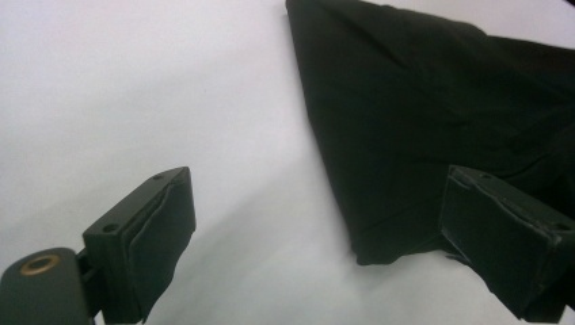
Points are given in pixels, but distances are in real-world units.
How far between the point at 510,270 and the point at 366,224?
0.287 ft

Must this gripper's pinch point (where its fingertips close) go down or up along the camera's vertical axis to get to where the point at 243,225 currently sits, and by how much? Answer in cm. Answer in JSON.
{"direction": "down", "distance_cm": 2.2}

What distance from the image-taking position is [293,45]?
21.0cm

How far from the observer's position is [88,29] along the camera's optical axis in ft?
0.558

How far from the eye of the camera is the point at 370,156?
174 mm

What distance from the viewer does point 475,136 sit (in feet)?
0.670

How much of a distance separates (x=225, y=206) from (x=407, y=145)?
118 mm

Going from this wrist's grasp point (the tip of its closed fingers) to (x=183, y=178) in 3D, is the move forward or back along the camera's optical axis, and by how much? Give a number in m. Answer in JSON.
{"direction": "back", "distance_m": 0.026}

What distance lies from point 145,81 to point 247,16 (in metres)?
0.092

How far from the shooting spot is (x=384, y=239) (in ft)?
0.502

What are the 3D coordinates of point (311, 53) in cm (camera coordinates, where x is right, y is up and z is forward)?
(1.6, 7.6, 20.5)

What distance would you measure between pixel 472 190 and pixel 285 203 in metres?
0.089

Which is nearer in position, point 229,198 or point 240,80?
point 229,198

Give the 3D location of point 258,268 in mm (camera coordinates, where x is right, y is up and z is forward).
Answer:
(-13, -48, 132)

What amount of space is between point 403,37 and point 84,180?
233 millimetres

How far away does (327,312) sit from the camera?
0.430 ft

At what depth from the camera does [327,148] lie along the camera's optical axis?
0.172 m

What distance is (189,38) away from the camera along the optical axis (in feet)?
0.613

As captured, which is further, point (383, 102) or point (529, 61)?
point (529, 61)

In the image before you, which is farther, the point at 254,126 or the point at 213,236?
the point at 254,126

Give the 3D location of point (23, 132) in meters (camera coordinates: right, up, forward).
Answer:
(-0.121, 0.014, 0.134)

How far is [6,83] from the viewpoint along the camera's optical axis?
142 mm

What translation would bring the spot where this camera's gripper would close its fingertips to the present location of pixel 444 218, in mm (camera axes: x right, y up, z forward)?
(39, -10, -22)

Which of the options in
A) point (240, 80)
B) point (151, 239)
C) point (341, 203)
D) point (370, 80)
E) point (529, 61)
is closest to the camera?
point (151, 239)

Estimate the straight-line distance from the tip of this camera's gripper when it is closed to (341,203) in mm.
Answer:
52

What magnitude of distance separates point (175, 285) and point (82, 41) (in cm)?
14.5

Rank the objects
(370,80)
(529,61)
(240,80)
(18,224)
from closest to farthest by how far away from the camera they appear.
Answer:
1. (18,224)
2. (240,80)
3. (370,80)
4. (529,61)
